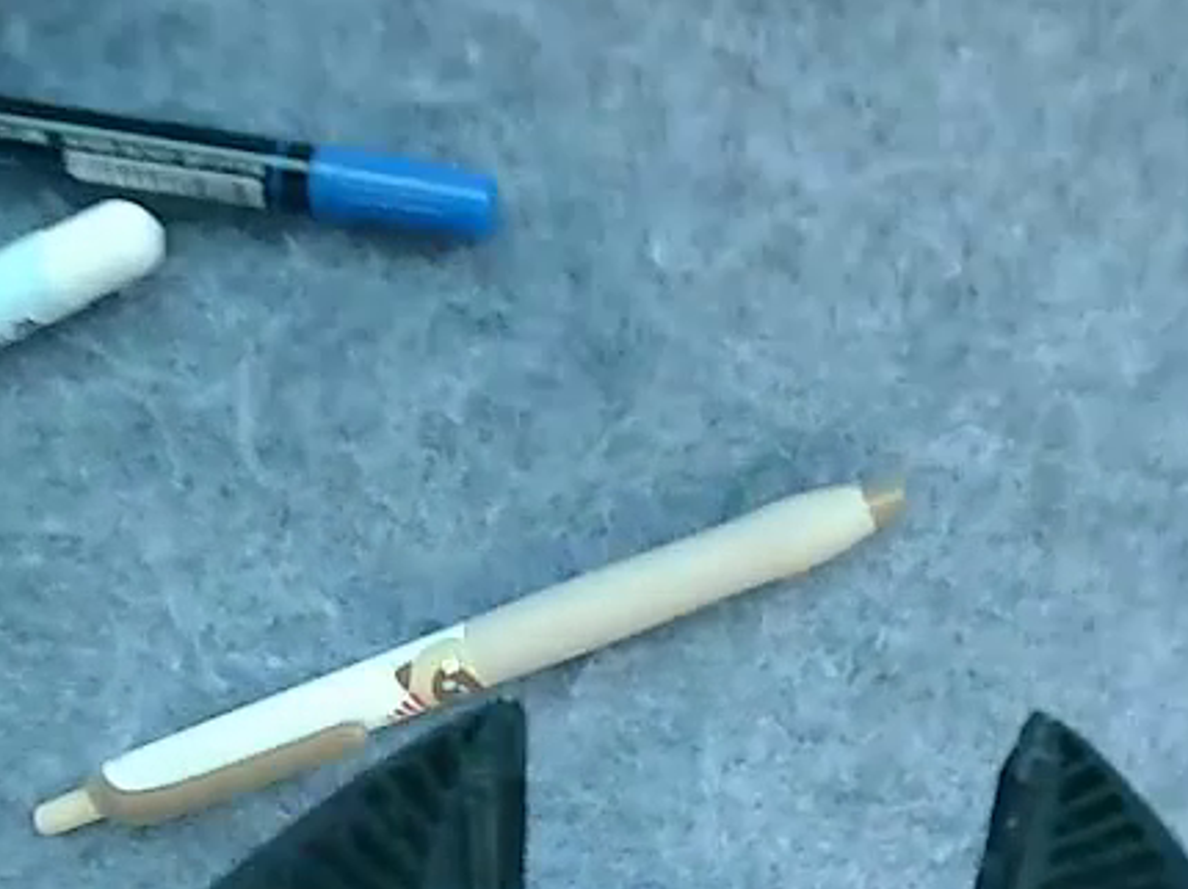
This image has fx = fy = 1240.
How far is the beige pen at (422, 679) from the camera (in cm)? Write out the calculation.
Physical size ≈ 14.6 cm
Endpoints: (36, 830), (901, 494)
Size in the image = √((901 - 36)² + (830 - 494)²) = 928 px
Distance = focal length × physical size / size in the image = 1240 × 14.6 / 928 = 19.5 cm
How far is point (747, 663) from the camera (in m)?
0.191
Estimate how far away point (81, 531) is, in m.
0.194
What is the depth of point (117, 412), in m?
0.190
